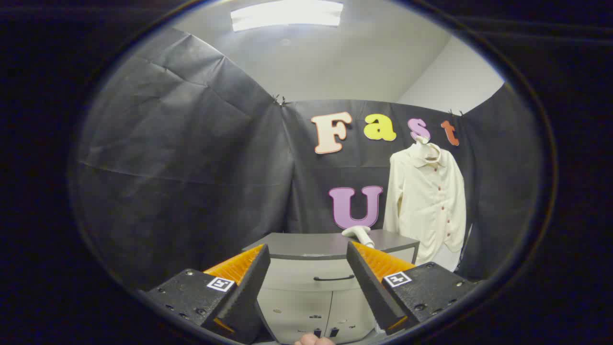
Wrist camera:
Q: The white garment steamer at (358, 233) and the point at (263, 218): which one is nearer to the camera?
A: The white garment steamer at (358, 233)
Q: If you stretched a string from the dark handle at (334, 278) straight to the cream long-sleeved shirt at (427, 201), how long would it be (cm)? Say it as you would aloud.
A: Forty-nine centimetres
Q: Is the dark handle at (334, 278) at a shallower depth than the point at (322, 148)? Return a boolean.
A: True
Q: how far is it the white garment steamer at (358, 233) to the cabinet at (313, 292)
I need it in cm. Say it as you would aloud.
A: Twenty-six centimetres
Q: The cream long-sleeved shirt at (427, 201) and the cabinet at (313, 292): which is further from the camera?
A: The cream long-sleeved shirt
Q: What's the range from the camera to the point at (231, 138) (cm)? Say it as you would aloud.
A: Fifty-five centimetres
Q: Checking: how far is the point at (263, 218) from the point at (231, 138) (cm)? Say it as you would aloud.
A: Forty-one centimetres
